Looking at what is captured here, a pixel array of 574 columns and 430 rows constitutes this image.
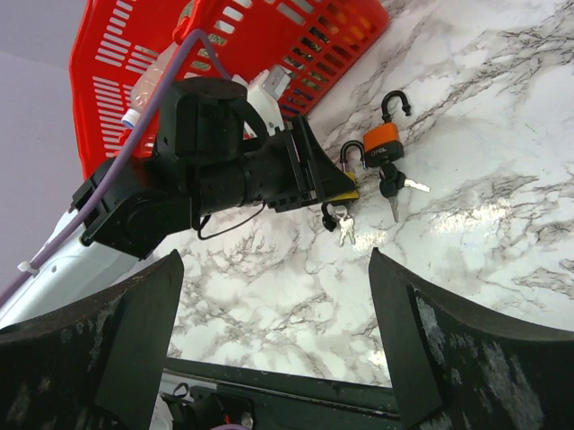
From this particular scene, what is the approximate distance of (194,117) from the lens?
0.922 ft

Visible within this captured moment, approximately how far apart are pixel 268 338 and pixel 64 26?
0.750 metres

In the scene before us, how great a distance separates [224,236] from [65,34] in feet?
1.841

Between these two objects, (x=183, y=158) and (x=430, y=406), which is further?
(x=183, y=158)

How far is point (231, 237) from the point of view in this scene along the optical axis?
653 millimetres

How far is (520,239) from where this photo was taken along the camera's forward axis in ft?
1.096

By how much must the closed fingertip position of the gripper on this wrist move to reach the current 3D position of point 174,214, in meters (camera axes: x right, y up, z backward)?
(-0.091, 0.022, -0.150)

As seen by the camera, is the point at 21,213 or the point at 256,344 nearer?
the point at 256,344

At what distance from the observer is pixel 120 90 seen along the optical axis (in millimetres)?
632

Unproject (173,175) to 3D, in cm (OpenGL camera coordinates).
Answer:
(-9.9, 3.6, -30.1)

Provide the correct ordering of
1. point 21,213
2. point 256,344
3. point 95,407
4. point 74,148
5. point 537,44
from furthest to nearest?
point 74,148, point 21,213, point 256,344, point 537,44, point 95,407

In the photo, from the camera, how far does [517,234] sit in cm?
33.7

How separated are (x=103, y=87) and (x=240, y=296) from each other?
1.443ft

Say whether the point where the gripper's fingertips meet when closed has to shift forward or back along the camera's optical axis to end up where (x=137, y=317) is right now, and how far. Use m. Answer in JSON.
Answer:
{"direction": "back", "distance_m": 0.044}

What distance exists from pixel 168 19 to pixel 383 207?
47.6cm

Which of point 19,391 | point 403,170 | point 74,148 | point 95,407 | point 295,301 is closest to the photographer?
point 19,391

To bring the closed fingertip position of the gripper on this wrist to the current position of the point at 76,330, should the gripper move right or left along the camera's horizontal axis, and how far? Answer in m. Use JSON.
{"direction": "left", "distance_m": 0.041}

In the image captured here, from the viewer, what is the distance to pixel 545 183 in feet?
1.057

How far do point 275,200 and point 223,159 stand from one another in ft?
0.374

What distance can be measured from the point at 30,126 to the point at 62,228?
2.117 feet

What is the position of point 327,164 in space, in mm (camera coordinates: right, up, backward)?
(45, 62, -417)

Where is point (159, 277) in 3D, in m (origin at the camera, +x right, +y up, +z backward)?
(-0.046, -0.021, -0.124)

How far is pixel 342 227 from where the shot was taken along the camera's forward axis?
0.481 m

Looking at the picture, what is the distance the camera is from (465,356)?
70 millimetres

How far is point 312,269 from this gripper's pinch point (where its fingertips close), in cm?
37.1

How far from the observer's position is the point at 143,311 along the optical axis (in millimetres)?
111

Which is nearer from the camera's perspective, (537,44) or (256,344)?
(537,44)
